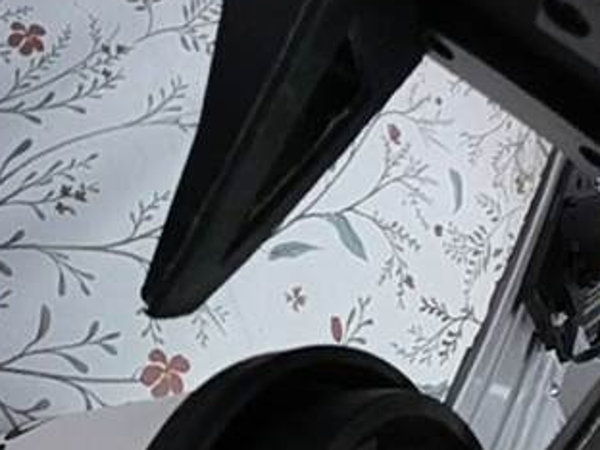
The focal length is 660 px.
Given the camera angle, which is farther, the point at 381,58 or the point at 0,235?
the point at 0,235

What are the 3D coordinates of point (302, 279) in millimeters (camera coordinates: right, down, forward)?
(1, 22, 268)

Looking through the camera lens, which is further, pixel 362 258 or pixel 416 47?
pixel 362 258

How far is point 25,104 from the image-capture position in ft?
0.644

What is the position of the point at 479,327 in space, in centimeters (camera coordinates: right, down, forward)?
(10.2, 5.8, 35.9)

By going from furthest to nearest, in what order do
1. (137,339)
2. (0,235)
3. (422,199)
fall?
(422,199) > (137,339) > (0,235)

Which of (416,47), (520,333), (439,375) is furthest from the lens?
(520,333)

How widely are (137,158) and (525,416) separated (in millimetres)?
284

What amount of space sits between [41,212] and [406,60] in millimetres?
121

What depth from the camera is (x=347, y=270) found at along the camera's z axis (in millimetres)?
288

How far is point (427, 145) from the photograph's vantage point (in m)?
0.363

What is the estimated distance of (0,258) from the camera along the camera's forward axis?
0.180 metres

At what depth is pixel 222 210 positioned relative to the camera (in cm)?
10.6

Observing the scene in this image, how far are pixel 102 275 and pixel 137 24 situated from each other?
0.100 m

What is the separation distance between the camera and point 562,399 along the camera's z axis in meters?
0.415

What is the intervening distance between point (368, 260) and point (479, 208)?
0.398ft

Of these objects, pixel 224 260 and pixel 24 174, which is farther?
pixel 24 174

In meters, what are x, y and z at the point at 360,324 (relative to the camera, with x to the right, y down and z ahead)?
(0.027, 0.043, 0.286)

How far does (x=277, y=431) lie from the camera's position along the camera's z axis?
0.089m

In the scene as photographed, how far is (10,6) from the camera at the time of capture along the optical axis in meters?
0.199

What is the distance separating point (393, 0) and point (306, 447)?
0.079 m

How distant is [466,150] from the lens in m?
0.394
